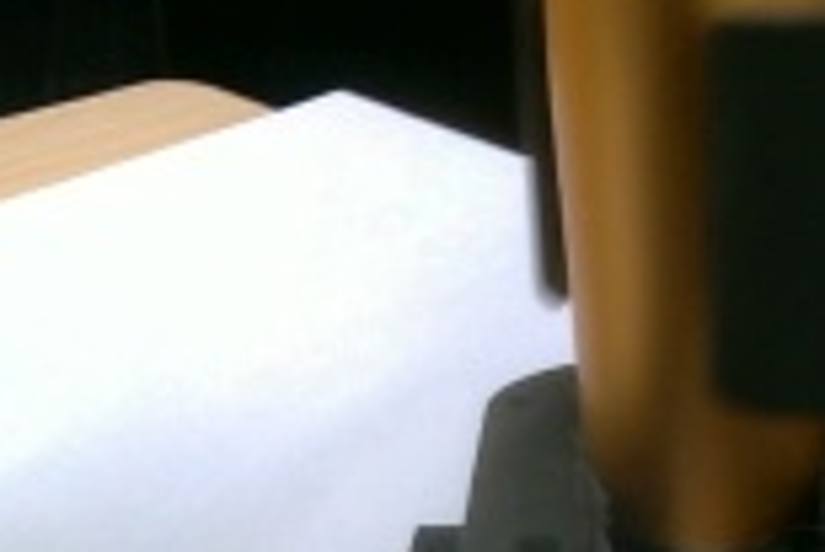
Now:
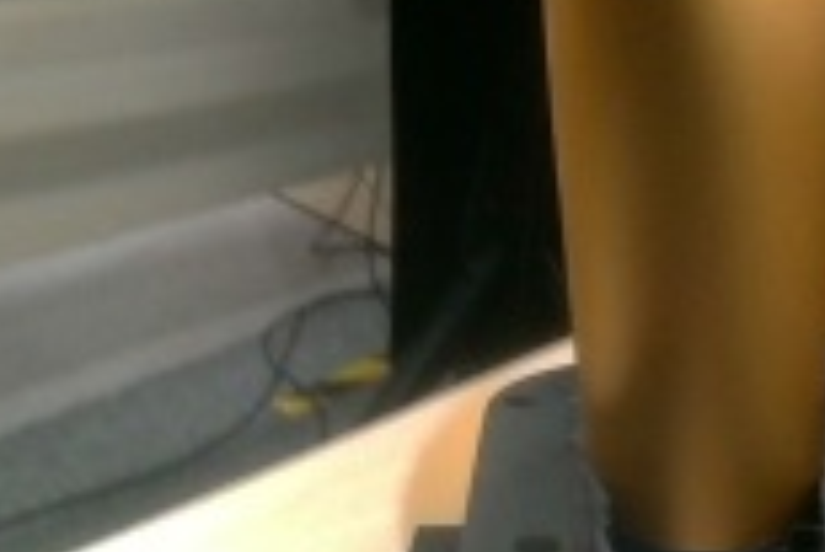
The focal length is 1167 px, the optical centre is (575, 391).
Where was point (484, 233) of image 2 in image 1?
hidden
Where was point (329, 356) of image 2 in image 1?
out of view
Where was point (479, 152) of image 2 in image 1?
[51, 14]
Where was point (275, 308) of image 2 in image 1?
out of view
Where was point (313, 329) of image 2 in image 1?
out of view
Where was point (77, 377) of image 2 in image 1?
out of view
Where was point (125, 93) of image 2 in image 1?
out of view
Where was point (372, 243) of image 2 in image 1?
out of view
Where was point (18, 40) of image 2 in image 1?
out of view
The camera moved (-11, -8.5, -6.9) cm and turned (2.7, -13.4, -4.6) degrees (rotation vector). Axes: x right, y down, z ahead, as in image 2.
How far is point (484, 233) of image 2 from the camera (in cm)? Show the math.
Same point in image 1: hidden, so can't triangulate
Depth by eye ~ 151.5 cm
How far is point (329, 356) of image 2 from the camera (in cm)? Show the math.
Same point in image 1: out of view, so can't triangulate
Depth by eye ~ 186.6 cm
